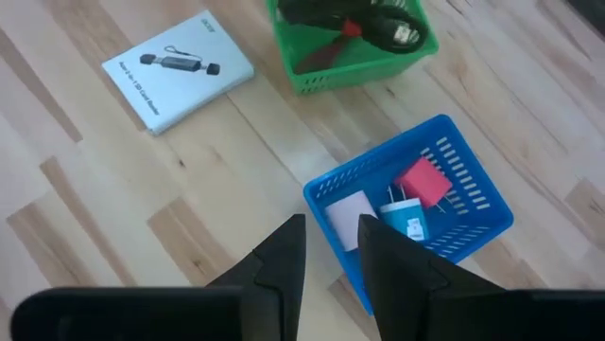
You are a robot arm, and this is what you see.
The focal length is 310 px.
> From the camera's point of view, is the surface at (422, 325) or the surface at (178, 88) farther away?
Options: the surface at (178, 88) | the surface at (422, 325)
the surface at (178, 88)
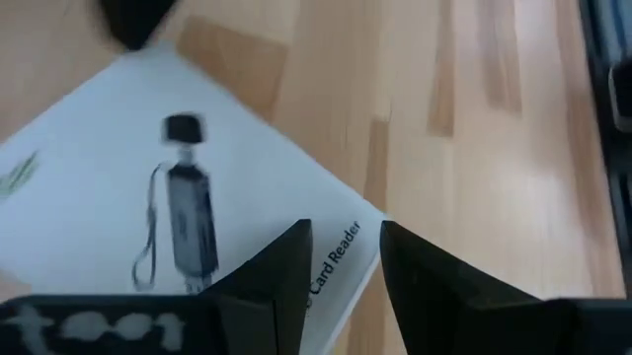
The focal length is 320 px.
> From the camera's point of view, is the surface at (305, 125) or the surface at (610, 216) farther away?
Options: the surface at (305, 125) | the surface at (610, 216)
the surface at (610, 216)
